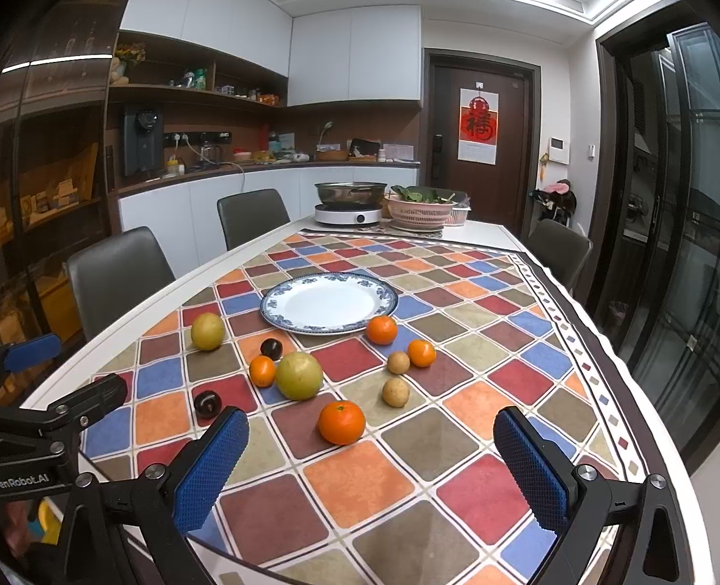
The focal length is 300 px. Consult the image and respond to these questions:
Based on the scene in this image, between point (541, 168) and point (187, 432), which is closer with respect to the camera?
point (187, 432)

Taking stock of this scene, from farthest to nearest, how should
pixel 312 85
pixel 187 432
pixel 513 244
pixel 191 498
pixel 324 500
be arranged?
pixel 312 85
pixel 513 244
pixel 187 432
pixel 324 500
pixel 191 498

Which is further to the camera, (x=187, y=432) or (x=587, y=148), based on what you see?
(x=587, y=148)

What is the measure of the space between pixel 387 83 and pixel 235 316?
2.04m

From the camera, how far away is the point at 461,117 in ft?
6.91

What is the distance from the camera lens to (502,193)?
7.430ft

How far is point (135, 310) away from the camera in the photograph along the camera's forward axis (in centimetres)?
46.0

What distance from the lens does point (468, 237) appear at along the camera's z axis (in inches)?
38.01

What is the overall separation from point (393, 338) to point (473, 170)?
2.38 m

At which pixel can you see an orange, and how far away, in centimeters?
(341, 422), 22.5 centimeters

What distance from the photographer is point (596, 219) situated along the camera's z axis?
1.45 meters

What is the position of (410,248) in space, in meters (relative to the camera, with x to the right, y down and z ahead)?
(0.136, -0.120, 0.789)

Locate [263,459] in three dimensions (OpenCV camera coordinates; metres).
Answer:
(-0.084, 0.139, 0.215)

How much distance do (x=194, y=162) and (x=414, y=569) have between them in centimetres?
199.5

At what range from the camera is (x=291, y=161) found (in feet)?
7.16

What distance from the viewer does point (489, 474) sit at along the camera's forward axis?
19.7 cm

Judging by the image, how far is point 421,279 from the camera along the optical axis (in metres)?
0.58

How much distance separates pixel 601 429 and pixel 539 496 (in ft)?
0.91
